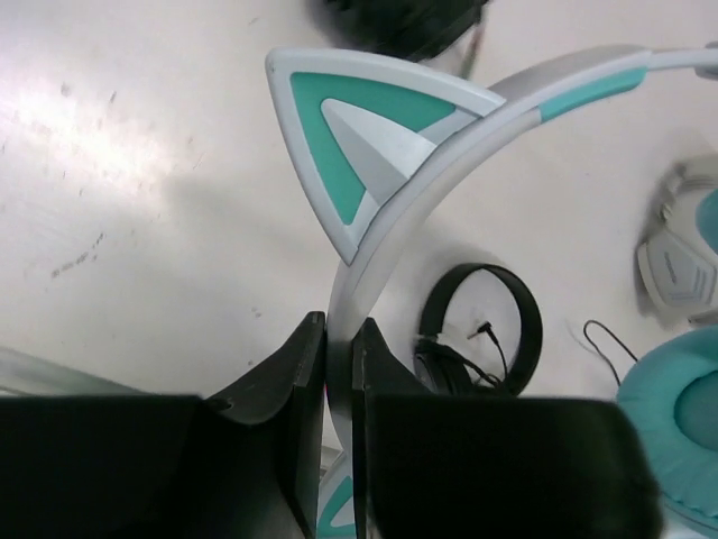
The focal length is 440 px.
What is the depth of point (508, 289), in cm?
45.1
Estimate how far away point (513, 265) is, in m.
0.45
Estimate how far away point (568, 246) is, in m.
0.48
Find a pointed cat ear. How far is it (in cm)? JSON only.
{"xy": [365, 117], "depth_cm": 10.4}
